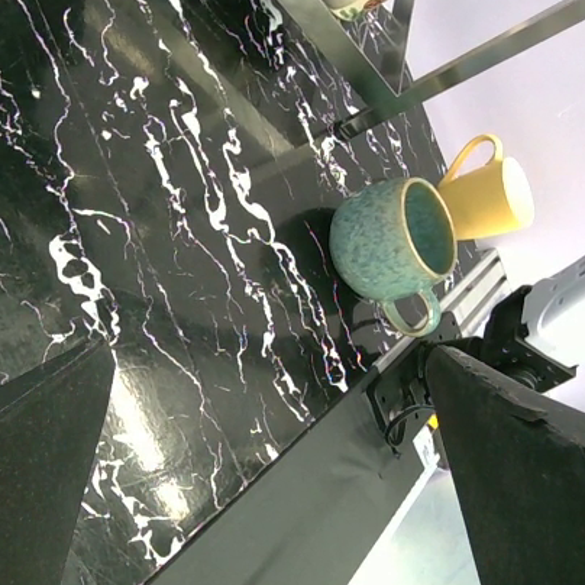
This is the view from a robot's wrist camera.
Does reaching the teal glazed mug near (391, 239) mean moving the hand left or right?
Right, I think.
What advance is still needed to bring the fingertips level with the teal glazed mug near (391, 239)? In centimetres, please.
24.8 centimetres or so.
